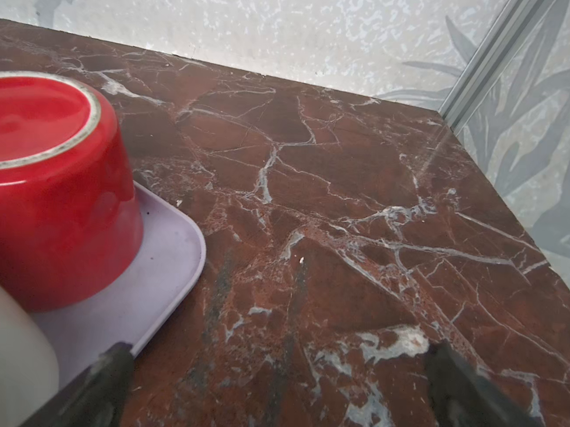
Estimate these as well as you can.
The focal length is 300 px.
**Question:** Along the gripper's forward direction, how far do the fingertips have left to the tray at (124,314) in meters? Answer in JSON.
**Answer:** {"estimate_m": 0.06}

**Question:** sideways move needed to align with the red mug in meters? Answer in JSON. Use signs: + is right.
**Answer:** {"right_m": -0.10}

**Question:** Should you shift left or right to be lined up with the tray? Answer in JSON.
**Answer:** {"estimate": "left"}

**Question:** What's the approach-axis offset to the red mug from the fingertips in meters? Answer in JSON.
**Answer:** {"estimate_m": 0.04}

